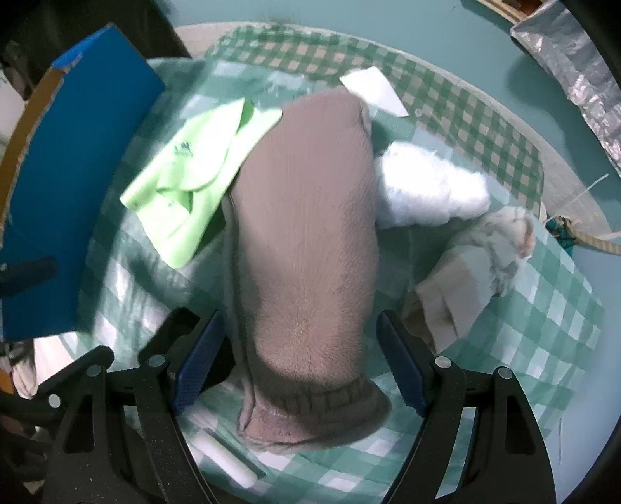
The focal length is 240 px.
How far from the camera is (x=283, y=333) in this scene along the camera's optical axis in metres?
0.10

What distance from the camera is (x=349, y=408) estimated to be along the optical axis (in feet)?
0.28

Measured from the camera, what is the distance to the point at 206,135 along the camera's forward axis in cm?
16.1

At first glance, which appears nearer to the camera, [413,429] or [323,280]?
[323,280]

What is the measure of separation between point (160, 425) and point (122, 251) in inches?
7.46

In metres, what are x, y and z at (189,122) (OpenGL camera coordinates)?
(-0.093, 0.108, -0.164)

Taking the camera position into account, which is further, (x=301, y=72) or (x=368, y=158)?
(x=301, y=72)

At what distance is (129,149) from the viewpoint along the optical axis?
18.6cm

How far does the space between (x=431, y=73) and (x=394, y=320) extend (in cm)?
73.4

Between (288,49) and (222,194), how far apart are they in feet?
2.37

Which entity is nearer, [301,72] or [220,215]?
[220,215]

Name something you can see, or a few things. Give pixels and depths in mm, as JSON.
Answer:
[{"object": "white paper slip", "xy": [372, 92], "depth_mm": 501}, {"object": "beige furry slipper", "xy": [304, 258], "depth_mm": 99}, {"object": "flat lime-green printed cloth pouch", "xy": [193, 170], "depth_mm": 157}]

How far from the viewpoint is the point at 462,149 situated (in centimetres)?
48.5

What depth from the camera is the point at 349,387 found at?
89mm

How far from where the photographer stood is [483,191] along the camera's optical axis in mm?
114

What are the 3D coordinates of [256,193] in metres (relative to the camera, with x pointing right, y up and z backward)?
(-0.023, 0.030, -0.120)

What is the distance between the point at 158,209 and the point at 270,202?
120 millimetres

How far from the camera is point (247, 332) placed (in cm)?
11.1
